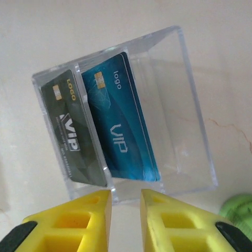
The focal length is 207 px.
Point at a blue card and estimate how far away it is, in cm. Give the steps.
Pixel: (119, 121)
Endpoints: (103, 62), (134, 179)
Apparent span = sqrt((134 - 103)**2 + (179 - 62)**2) = 121 px
True span ~ 8.4 cm
Distance from the camera = focal length * true span / apparent span = 207 * 8.4 / 121 = 14.4 cm
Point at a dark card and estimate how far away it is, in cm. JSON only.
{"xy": [69, 134], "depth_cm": 16.1}
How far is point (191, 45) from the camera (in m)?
0.178
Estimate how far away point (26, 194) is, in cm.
19.6
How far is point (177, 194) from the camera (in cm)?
19.5
